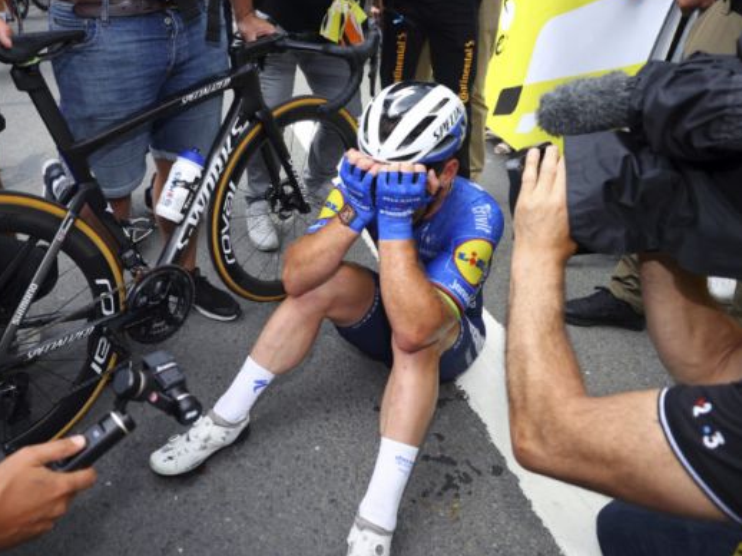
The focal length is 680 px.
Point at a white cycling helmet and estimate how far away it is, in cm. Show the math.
Pixel: (413, 123)
Opposite edges: (358, 131), (464, 116)
Apparent span = √((464 - 358)² + (131 - 116)²) = 107 px
Physical span ≈ 20.8 cm
Depth = focal length × physical span / apparent span = 680 × 20.8 / 107 = 132.2 cm
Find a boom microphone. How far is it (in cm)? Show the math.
Pixel: (588, 105)
Opposite edges: (539, 118), (635, 88)
Apparent span = √((635 - 539)² + (118 - 88)²) = 101 px
Physical span ≈ 13.2 cm
Depth = focal length × physical span / apparent span = 680 × 13.2 / 101 = 88.9 cm
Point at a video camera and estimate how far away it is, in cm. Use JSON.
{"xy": [702, 156], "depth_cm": 81.6}
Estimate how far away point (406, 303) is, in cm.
123.8
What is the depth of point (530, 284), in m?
0.937
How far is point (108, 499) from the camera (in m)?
1.416
